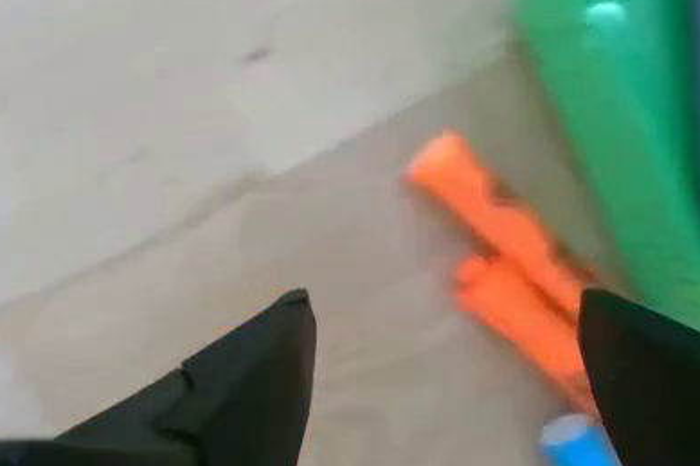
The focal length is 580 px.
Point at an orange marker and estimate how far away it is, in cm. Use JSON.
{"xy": [499, 295], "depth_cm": 18.4}
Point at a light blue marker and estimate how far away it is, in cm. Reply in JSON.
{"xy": [574, 445], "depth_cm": 18.8}
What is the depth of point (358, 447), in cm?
18.6
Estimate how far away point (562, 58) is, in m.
0.174
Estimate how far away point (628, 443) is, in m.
0.089
